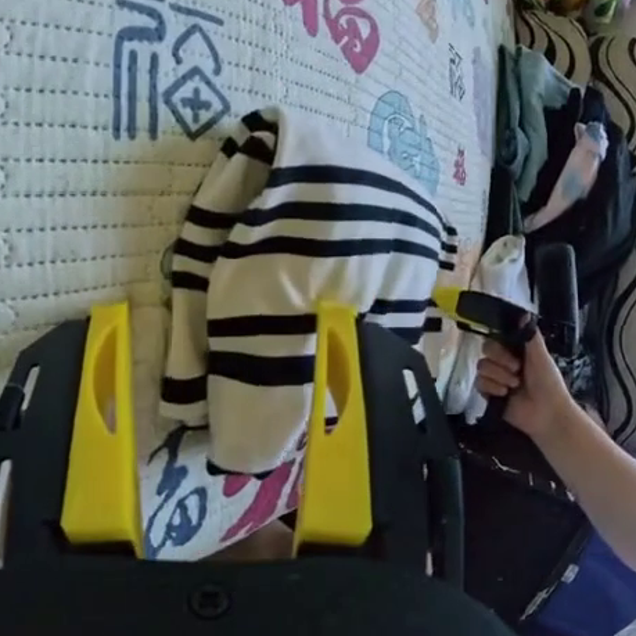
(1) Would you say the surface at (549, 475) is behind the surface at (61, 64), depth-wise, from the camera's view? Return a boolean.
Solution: true
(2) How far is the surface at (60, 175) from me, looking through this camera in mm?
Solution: roughly 112 millimetres
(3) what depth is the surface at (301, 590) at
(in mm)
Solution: roughly 50 millimetres
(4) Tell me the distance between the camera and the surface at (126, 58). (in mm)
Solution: roughly 119 millimetres
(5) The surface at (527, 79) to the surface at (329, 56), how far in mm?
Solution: roughly 591 millimetres
